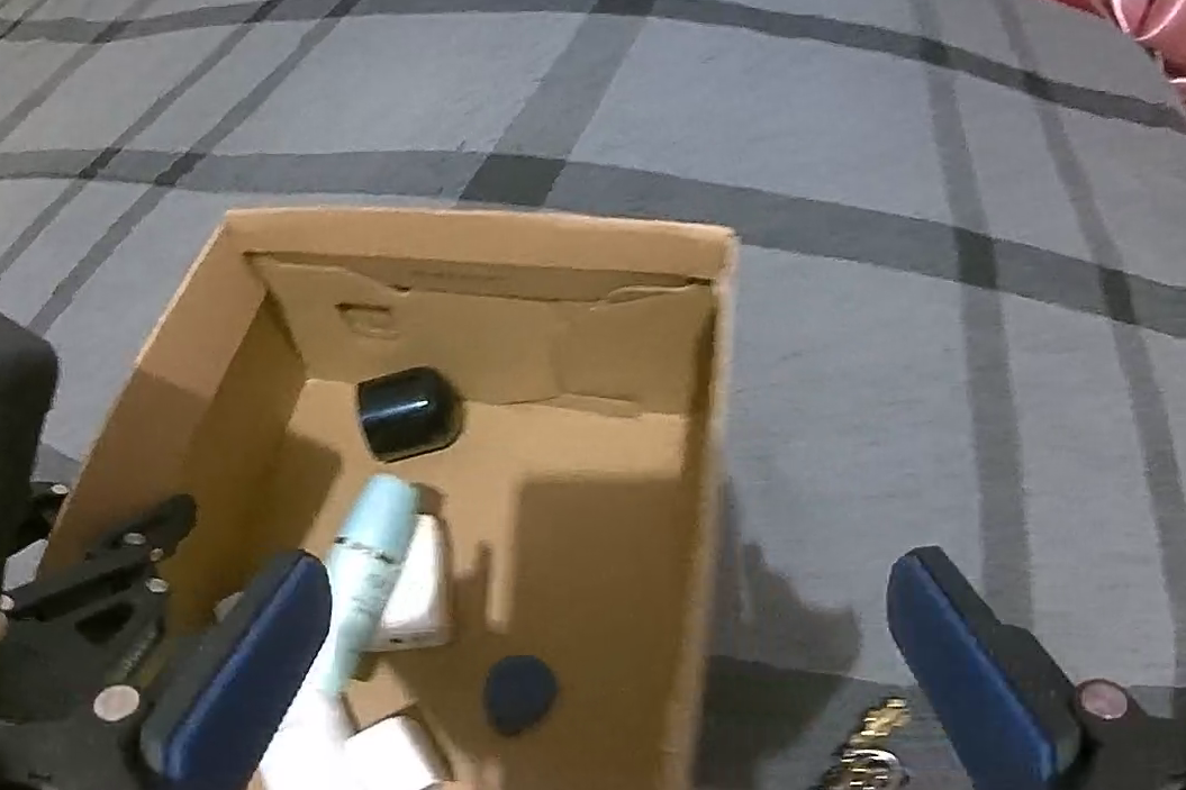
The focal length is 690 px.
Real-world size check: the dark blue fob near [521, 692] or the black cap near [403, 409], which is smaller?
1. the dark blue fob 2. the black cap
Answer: 1
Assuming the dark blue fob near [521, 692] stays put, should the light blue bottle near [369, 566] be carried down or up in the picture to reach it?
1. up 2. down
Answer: 2
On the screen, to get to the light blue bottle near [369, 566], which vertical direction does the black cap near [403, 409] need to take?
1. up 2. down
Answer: 2
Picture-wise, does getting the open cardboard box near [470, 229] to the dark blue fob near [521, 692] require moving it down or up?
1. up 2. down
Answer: 2
